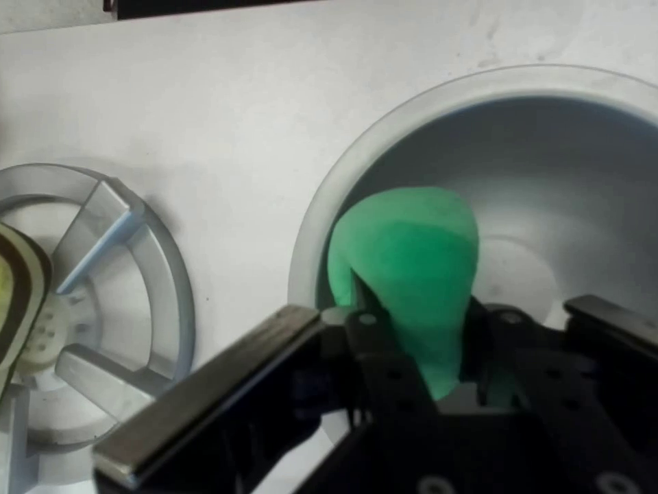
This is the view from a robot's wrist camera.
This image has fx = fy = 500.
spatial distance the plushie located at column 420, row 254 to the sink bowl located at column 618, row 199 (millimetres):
75
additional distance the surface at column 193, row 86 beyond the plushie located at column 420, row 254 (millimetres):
60
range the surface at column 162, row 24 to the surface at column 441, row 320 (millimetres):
167
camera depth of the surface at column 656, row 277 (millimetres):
165
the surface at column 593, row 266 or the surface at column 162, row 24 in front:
surface at column 593, row 266
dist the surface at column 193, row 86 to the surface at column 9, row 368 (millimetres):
128
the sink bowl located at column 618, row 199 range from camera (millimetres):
169
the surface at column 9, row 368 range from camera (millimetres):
179
